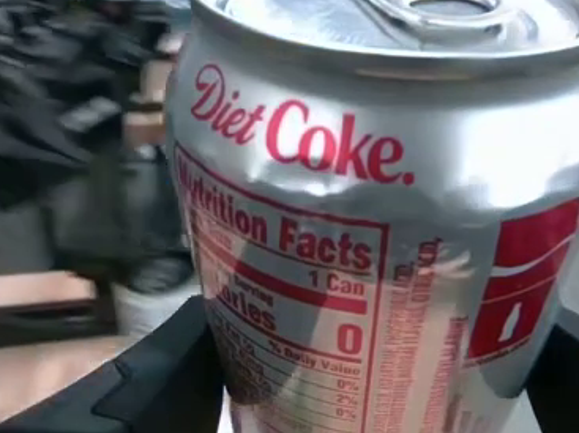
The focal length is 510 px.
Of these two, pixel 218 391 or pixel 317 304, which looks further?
pixel 218 391

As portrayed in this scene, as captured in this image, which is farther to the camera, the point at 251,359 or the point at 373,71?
the point at 251,359

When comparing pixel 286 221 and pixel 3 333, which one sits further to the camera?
pixel 3 333

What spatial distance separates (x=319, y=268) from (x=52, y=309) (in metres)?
0.763

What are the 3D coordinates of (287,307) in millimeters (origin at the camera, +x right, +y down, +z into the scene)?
(0, 12, 65)

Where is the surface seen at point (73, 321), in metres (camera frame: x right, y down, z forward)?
(-0.295, 0.146, 0.729)

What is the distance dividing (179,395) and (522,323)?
4.9 cm

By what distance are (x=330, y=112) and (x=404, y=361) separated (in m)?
0.034

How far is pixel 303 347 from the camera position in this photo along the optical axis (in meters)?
0.068

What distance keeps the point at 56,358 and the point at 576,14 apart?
2.563ft

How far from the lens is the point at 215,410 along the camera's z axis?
87mm

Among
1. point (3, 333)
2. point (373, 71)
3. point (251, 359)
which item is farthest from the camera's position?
point (3, 333)

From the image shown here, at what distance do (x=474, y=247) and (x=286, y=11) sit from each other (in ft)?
0.116

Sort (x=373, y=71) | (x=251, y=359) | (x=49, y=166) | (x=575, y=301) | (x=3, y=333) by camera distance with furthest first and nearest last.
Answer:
(x=575, y=301) → (x=3, y=333) → (x=49, y=166) → (x=251, y=359) → (x=373, y=71)

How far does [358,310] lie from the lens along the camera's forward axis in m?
0.061

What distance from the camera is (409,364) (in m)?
0.066

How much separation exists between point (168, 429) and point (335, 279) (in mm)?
32

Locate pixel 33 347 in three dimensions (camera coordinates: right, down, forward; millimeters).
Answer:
(-355, 184, 745)

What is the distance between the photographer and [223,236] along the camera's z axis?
6.5 cm

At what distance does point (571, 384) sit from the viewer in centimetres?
7.7

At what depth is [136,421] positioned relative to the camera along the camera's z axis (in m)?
0.062

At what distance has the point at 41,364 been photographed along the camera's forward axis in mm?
711

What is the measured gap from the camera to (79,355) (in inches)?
28.50
